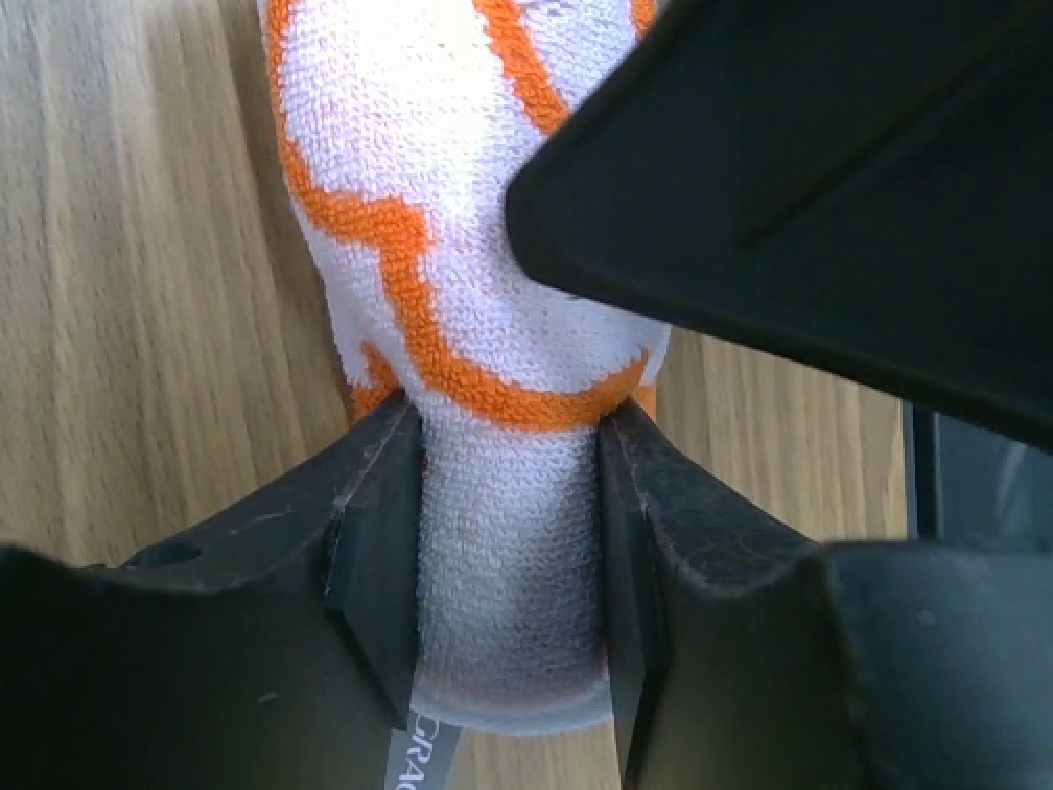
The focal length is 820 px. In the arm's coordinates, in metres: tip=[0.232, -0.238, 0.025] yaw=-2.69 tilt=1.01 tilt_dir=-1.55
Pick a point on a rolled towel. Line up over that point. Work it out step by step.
Rolled towel: pixel (418, 109)
Going straight down, the gripper lands at: (462, 388)
Offset right in the picture ≈ -0.032 m
Offset up in the picture ≈ 0.043 m
Picture right, in the arm's axes = (cos(yaw), sin(yaw)) = (cos(-2.69), sin(-2.69)) = (-0.900, -0.436)
Picture up, in the arm's axes = (-sin(yaw), cos(yaw)) = (0.436, -0.900)
Move = offset right × picture right + offset up × picture up = -0.032 × (-0.900, -0.436) + 0.043 × (0.436, -0.900) = (0.048, -0.025) m
New position = tip + move = (0.232, -0.238) + (0.048, -0.025) = (0.280, -0.263) m
Length of the move = √(0.048² + (-0.025)²) = 0.054 m
Lined up before moving (within 0.02 m)? 0.054 ≥ 0.02, so no
